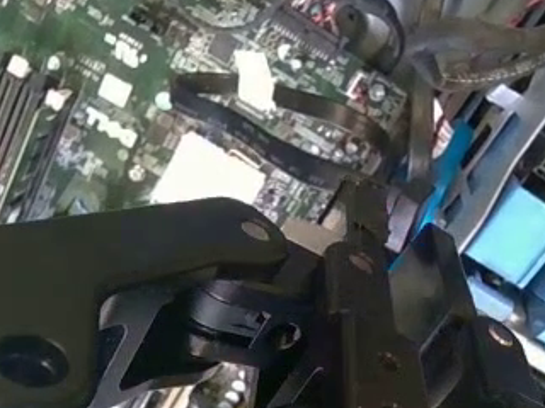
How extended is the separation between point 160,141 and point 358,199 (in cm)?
21.7

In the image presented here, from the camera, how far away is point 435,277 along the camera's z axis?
0.13 meters

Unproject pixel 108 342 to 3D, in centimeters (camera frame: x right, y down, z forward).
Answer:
(-2.2, 1.9, 9.3)

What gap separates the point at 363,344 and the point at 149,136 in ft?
0.89

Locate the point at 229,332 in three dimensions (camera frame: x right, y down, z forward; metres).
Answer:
(-0.007, 0.020, 0.107)

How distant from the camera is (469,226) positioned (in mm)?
203

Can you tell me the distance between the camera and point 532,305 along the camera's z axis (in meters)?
0.21

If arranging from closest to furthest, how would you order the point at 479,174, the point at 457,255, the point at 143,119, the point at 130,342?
the point at 130,342, the point at 457,255, the point at 479,174, the point at 143,119

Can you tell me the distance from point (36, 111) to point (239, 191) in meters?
0.10

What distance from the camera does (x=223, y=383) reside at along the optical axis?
15.29 inches

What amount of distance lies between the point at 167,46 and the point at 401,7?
4.33 inches

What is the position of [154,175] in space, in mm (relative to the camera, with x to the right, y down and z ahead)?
(-58, -13, 354)

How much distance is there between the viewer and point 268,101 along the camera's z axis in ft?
0.75

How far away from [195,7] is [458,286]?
0.23m

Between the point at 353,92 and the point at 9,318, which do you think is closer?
the point at 9,318

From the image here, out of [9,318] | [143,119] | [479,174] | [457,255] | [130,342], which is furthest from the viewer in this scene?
[143,119]

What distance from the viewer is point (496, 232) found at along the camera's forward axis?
0.20 m

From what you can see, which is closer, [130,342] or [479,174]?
[130,342]

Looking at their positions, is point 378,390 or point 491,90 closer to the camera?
point 378,390

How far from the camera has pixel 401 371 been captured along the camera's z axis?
0.289 feet

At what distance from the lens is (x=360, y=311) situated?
100 mm

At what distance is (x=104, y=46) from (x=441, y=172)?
0.585ft

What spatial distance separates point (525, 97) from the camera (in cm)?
22.4
